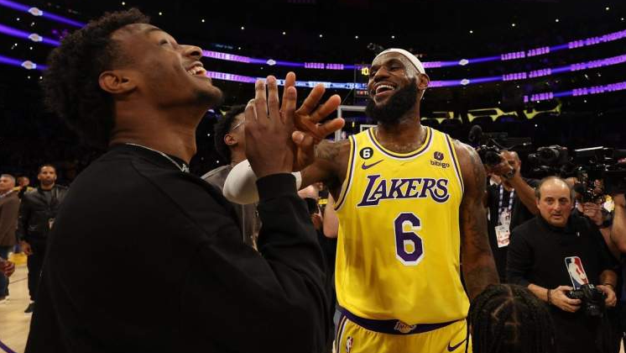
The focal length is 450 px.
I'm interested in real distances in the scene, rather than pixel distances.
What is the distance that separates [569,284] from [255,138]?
3.38m

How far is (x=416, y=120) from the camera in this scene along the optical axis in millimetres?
2819

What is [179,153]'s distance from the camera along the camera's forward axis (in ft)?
4.39

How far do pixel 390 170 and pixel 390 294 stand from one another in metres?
0.66

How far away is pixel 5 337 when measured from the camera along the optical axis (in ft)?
18.5

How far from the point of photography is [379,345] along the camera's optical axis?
2.30 m

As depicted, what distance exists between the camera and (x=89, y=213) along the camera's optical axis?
99 centimetres

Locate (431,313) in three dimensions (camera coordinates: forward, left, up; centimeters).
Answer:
(228, -59, -68)

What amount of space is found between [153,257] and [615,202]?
13.2 feet

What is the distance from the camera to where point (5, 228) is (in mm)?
8251

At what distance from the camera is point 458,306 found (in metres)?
2.36

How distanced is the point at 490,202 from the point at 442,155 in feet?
9.16

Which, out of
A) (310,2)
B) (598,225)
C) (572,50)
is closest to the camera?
(598,225)

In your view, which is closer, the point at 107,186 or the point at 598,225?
the point at 107,186

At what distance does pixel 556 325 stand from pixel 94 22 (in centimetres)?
364

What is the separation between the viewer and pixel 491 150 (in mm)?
3346

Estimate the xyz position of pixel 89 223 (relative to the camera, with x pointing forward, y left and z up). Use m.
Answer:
(0.98, 0.48, -0.10)

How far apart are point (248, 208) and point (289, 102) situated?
156 cm

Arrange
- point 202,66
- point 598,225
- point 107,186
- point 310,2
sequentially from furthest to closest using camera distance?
point 310,2 → point 598,225 → point 202,66 → point 107,186

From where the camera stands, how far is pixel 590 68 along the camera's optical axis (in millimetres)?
25269

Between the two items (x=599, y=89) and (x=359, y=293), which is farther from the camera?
(x=599, y=89)

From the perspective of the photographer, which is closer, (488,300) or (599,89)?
(488,300)

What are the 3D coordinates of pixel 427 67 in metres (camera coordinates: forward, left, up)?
(30.59, -7.71, 7.31)
